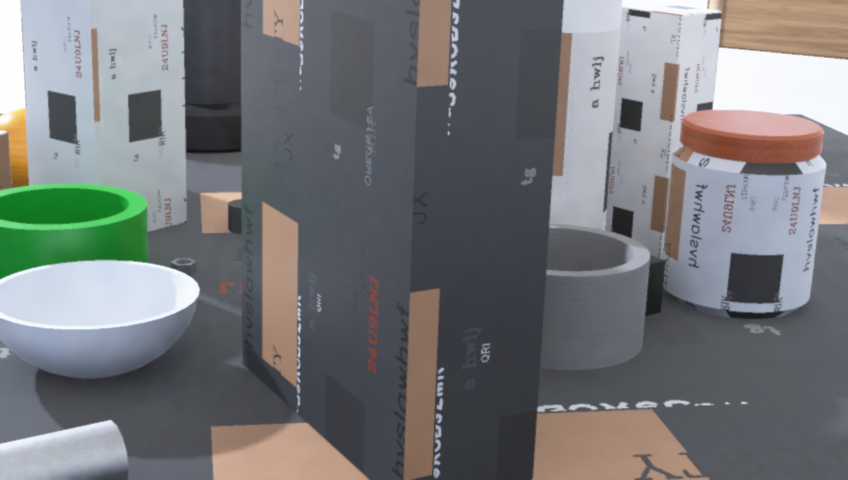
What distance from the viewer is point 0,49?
4.022 meters

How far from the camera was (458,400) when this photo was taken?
50.0 centimetres

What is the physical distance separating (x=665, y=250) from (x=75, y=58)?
364 mm

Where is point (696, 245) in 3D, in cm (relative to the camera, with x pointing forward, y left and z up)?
(71.9, -14.8, -0.3)

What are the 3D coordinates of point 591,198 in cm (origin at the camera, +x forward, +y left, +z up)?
(73.3, -9.3, 2.3)

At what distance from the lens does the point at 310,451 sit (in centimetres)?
54.7

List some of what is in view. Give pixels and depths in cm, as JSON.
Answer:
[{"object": "nut", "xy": [185, 266], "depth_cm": 75.8}]

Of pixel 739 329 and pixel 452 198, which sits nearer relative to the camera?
pixel 452 198

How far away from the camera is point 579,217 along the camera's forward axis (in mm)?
731

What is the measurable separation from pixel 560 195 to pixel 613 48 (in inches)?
3.33

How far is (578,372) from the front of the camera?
0.641m

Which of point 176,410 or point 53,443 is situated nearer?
point 53,443

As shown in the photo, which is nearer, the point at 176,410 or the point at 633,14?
the point at 176,410

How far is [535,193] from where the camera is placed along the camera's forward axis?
49.1 centimetres

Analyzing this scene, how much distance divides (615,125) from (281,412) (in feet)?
1.094

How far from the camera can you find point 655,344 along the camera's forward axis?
0.681 metres

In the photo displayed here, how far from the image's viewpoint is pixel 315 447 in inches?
21.69

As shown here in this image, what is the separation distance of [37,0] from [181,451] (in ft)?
1.207
